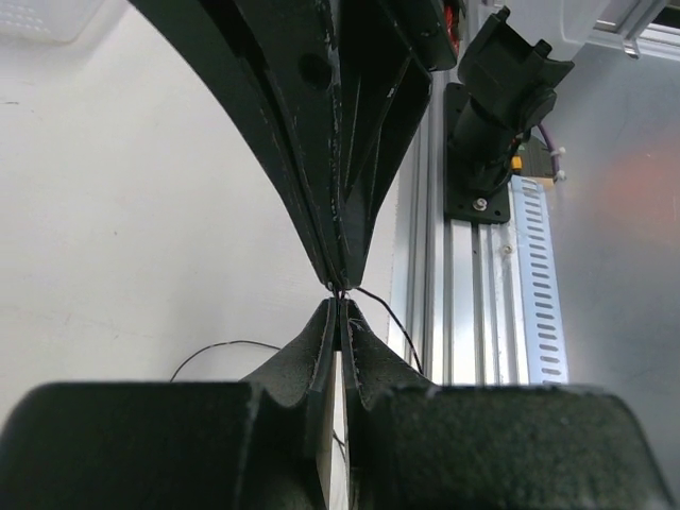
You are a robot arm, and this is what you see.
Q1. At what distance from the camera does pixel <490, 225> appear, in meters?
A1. Approximately 0.444 m

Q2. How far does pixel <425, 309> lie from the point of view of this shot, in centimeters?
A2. Approximately 39.1 cm

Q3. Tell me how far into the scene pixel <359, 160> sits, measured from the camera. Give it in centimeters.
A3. Approximately 12.8 cm

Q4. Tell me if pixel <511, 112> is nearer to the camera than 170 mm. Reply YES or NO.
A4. NO

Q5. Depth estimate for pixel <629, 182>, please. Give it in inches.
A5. Approximately 19.6 in

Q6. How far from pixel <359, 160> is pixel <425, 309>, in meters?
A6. Approximately 0.283 m

